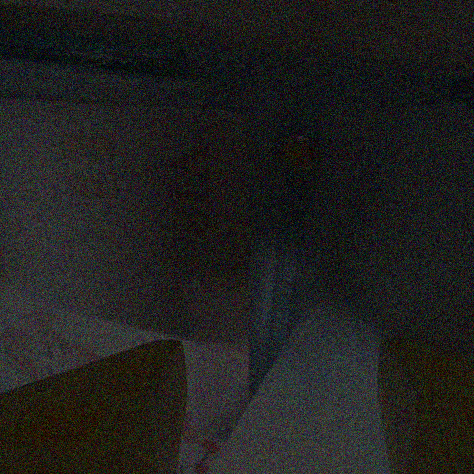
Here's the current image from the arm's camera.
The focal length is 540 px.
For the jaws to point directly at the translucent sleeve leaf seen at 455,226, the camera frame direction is up.
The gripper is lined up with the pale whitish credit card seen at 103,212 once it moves 32 mm to the left and 23 mm up.
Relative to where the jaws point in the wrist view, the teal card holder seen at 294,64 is 49 mm up.
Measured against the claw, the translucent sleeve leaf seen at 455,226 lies right.
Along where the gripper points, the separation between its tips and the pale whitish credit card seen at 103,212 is 13 mm.
